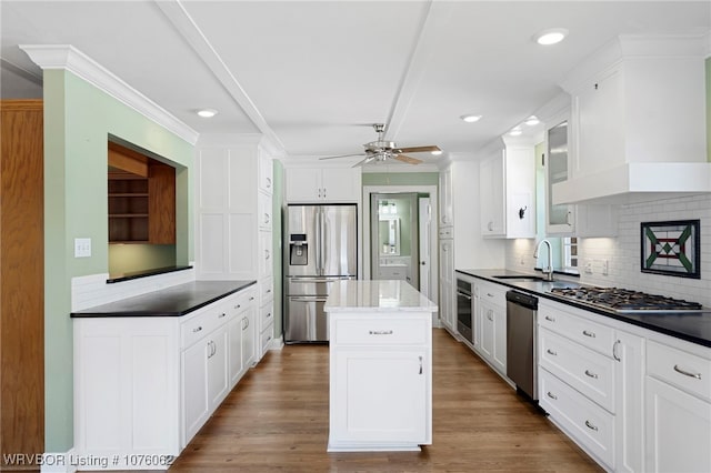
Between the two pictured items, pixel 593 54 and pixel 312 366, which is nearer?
pixel 593 54

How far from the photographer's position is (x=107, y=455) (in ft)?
8.24

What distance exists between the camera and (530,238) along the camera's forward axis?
15.8ft

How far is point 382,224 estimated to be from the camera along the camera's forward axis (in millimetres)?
6961

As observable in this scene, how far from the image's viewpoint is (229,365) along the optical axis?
3.57 metres

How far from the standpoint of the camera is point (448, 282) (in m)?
6.04

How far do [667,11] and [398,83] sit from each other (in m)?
1.56

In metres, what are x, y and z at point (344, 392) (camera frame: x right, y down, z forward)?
(-0.06, 0.95, 2.64)

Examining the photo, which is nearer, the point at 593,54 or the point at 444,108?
the point at 593,54

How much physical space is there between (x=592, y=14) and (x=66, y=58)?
112 inches

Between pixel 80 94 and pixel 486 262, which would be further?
pixel 486 262

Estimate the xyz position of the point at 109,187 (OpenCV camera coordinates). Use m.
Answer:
(-2.63, -0.53, 4.66)

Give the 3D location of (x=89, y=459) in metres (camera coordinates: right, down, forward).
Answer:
(-1.53, 1.28, 2.51)

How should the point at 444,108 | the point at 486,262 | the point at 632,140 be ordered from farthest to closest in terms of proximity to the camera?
the point at 486,262 > the point at 444,108 > the point at 632,140

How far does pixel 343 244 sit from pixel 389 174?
162cm

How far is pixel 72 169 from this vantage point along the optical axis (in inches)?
102

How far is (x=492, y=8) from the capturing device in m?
2.07

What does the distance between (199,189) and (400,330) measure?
2943mm

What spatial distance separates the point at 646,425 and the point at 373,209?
4.99m

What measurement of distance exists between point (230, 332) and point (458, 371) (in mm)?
2240

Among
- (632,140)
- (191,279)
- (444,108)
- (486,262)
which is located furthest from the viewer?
(486,262)

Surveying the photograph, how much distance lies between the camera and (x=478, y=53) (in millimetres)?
2588

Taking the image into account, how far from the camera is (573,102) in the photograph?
308 centimetres
